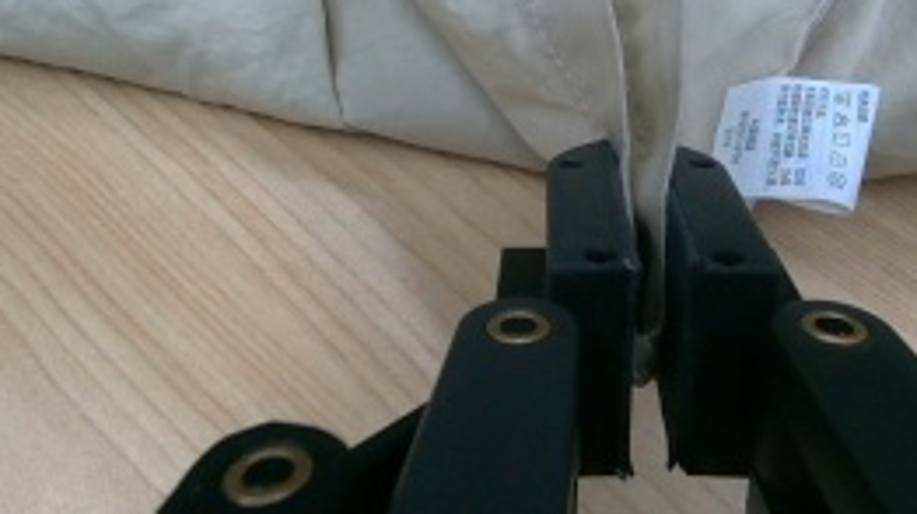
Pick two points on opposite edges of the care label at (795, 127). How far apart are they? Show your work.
Physical span ≈ 2.4 cm
Opposite edges: (785, 202), (802, 78)
Apparent span = √((802 - 785)² + (202 - 78)²) = 125 px
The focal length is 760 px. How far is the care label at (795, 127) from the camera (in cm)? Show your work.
Distance = focal length × physical span / apparent span = 760 × 2.4 / 125 = 14.6 cm
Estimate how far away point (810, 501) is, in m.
0.07
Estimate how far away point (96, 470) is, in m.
0.14
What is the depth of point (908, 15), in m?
0.17
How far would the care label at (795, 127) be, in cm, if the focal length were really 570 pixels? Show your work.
Distance = focal length × physical span / apparent span = 570 × 2.4 / 125 = 10.9 cm
